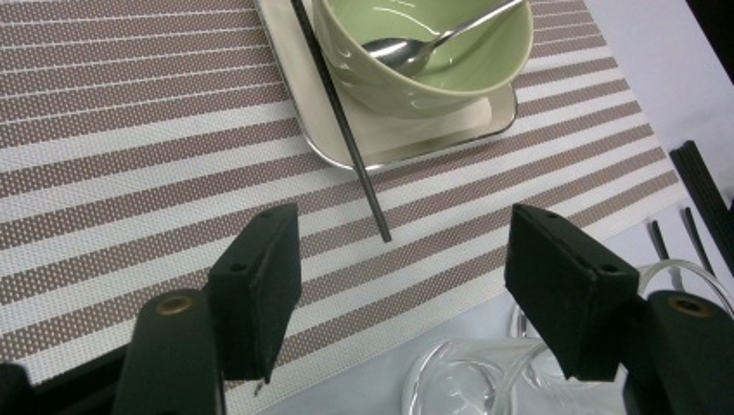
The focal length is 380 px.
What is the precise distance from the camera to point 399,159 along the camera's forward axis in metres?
0.214

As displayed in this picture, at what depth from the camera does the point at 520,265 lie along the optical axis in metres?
0.099

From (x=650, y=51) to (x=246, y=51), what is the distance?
38.1 cm

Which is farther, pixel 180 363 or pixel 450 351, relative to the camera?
pixel 450 351

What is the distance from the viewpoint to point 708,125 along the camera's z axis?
1.183ft

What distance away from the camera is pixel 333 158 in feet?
0.664

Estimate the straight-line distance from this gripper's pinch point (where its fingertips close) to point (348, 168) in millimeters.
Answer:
93

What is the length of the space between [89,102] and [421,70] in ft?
0.571

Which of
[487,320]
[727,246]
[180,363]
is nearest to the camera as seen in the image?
[180,363]

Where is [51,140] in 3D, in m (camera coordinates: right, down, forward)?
(-0.146, -0.031, 0.172)

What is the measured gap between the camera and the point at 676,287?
0.285 meters

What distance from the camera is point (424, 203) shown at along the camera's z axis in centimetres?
23.0

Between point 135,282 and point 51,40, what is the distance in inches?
5.07

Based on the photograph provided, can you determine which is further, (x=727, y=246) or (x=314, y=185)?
(x=727, y=246)

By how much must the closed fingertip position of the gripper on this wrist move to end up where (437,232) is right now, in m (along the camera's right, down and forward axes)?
(0.033, 0.009, 0.115)

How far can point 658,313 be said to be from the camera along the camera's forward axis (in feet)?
0.212

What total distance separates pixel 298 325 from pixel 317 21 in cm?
15.0

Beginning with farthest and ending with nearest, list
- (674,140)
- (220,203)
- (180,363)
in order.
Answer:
(674,140) → (220,203) → (180,363)

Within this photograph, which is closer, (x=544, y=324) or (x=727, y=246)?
(x=544, y=324)

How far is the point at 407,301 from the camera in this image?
0.685 feet

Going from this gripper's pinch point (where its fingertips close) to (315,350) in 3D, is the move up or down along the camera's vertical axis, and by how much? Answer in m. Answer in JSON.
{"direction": "down", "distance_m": 0.065}

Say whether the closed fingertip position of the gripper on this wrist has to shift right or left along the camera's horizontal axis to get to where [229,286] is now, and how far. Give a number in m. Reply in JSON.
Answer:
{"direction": "left", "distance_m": 0.036}

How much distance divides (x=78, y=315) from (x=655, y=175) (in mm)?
404

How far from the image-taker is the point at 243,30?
0.220m

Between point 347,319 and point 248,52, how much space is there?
161mm

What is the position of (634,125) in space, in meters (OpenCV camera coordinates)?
(0.233, -0.071, 0.322)

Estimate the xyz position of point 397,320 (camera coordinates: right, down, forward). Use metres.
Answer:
(0.017, 0.062, 0.204)
